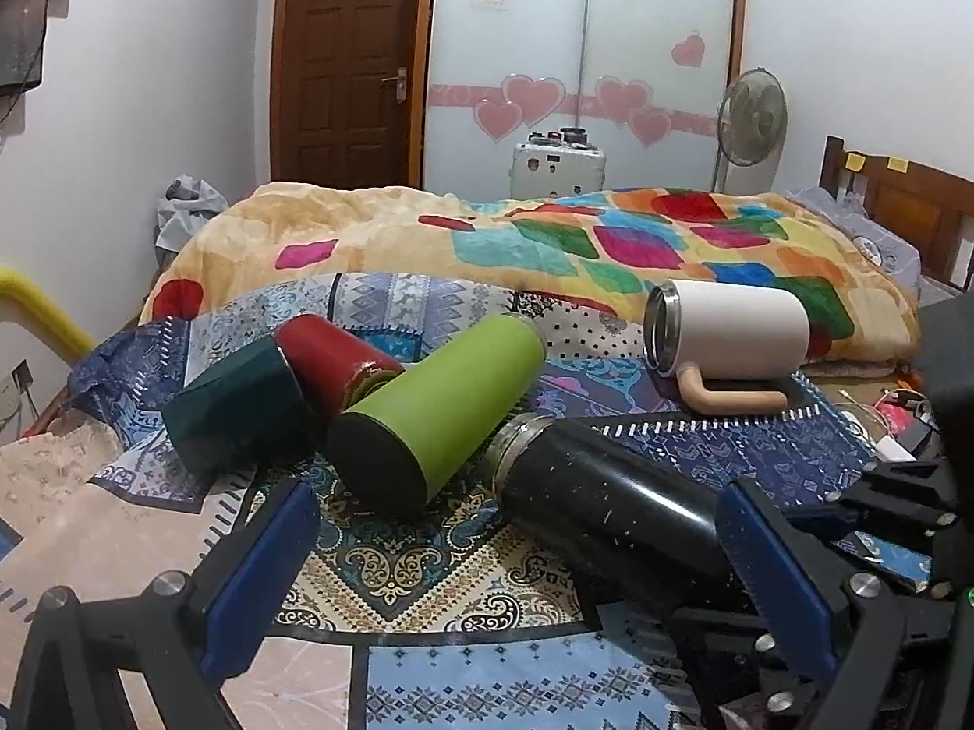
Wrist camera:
In the camera's frame, what displacement brings the tan handle near (714,403) to where the green tumbler near (394,446) is? Give left/right, up/down and forward/back. Give it in mm.
Left: 208 mm, down: 3 mm, back: 126 mm.
is a 140 mm opening between the fingers wide enough for the green tumbler?
Yes.
